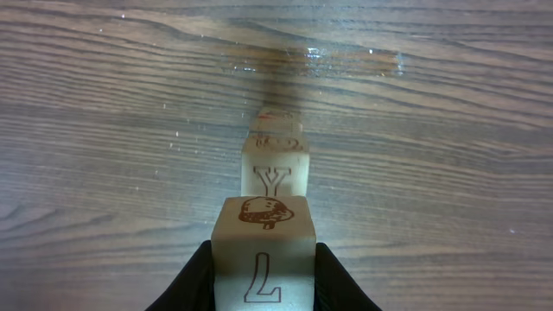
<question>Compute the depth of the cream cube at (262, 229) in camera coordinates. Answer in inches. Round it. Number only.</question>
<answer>3</answer>
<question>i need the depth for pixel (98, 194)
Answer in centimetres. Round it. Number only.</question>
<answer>24</answer>
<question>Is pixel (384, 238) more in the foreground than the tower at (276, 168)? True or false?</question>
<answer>false</answer>
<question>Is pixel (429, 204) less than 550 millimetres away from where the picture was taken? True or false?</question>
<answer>true</answer>
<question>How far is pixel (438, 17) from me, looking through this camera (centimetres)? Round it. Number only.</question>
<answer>18</answer>
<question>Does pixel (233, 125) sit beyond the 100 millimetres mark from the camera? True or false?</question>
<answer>true</answer>
